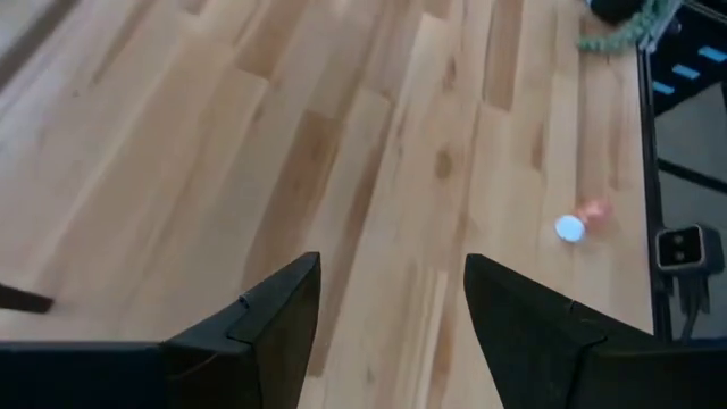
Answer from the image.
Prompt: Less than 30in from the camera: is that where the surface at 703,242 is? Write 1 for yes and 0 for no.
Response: 1

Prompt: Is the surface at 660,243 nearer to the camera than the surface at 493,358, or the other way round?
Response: The surface at 493,358

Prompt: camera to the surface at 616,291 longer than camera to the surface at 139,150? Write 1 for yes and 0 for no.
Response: 1

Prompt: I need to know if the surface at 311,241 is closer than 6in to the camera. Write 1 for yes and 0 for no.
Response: 0

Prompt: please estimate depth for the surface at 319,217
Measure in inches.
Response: 13.1in

